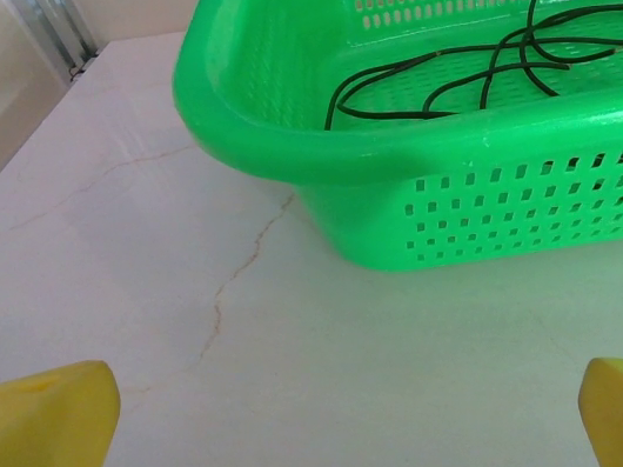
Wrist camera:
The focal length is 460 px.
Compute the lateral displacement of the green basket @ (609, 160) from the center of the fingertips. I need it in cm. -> Right 7.6 centimeters
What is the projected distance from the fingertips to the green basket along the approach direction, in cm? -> 5.7 centimeters
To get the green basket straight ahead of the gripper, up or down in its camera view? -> Up
